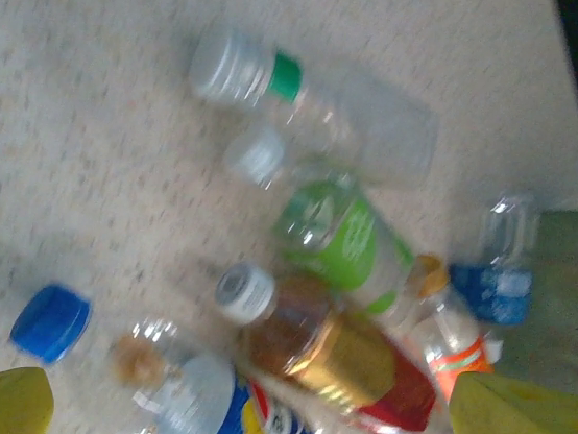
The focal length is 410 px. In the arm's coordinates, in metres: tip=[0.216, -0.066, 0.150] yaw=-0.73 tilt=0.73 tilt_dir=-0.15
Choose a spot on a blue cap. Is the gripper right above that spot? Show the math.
Blue cap: pixel (52, 320)
Spot straight below the gripper: (85, 286)
Offset right in the image ~ -0.024 m
Offset up in the image ~ -0.005 m
Image right, in the arm's axes = (cos(yaw), sin(yaw)) = (cos(-0.73), sin(-0.73)) = (0.745, -0.667)
Image up, in the arm's axes = (-sin(yaw), cos(yaw)) = (0.667, 0.745)
Move = offset right * image right + offset up * image up = -0.024 * (0.745, -0.667) + (-0.005) * (0.667, 0.745) = (-0.021, 0.012) m
New position = tip + move = (0.216, -0.066) + (-0.021, 0.012) = (0.195, -0.054) m
Distance to move = sqrt((-0.021)**2 + 0.012**2) = 0.024 m
Lined up (within 0.02 m)? 0.024 >= 0.02, so no
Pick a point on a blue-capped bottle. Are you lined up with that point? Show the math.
Blue-capped bottle: pixel (171, 399)
Spot straight below the gripper: (85, 286)
Offset right in the image ~ 0.026 m
Offset up in the image ~ -0.051 m
Image right, in the arm's axes = (cos(yaw), sin(yaw)) = (cos(-0.73), sin(-0.73)) = (0.745, -0.667)
Image up, in the arm's axes = (-sin(yaw), cos(yaw)) = (0.667, 0.745)
Move = offset right * image right + offset up * image up = 0.026 * (0.745, -0.667) + (-0.051) * (0.667, 0.745) = (-0.015, -0.055) m
New position = tip + move = (0.216, -0.066) + (-0.015, -0.055) = (0.201, -0.121) m
Distance to move = sqrt((-0.015)**2 + (-0.055)**2) = 0.057 m
Lined up (within 0.02 m)? 0.057 >= 0.02, so no
